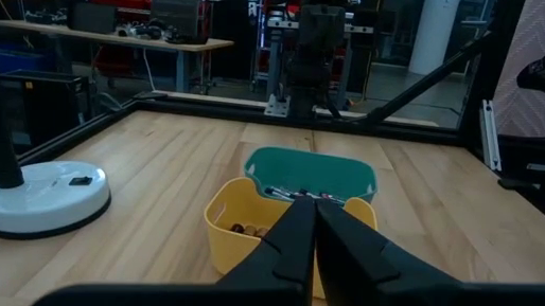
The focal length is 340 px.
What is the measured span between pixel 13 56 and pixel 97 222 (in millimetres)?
2936

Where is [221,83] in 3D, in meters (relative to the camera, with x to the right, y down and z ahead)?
(-0.594, -0.814, 4.007)

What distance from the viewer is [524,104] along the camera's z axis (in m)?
1.336

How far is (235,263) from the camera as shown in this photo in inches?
12.00

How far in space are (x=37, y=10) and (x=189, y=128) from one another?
3.508 metres

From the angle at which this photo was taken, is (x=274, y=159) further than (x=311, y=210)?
Yes

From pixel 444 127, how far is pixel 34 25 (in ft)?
10.731

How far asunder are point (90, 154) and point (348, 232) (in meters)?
0.542

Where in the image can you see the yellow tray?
(227, 223)

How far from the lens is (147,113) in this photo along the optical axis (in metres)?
0.737

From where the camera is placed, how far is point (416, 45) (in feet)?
14.798

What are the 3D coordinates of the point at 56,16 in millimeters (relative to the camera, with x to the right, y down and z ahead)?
(-1851, -1175, 2956)

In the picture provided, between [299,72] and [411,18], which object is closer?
[299,72]

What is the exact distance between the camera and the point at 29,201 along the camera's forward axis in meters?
0.350

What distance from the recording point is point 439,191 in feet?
1.733

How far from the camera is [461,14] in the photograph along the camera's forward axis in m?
4.297

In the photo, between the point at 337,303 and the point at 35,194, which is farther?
the point at 35,194

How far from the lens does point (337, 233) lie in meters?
0.078
